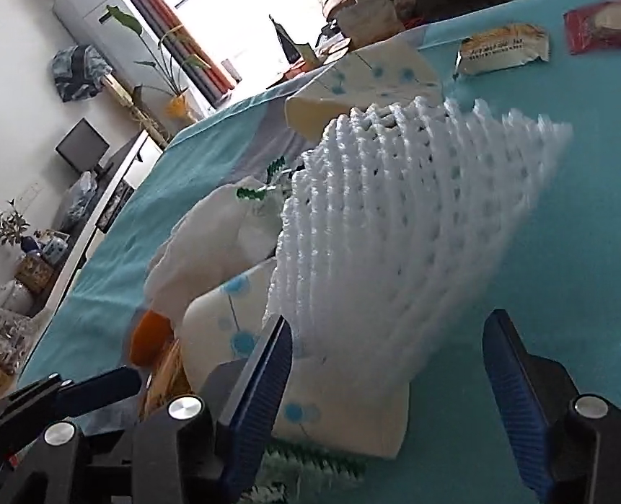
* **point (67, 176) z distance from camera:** 2.50m
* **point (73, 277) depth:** 1.87m
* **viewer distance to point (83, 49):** 2.69m
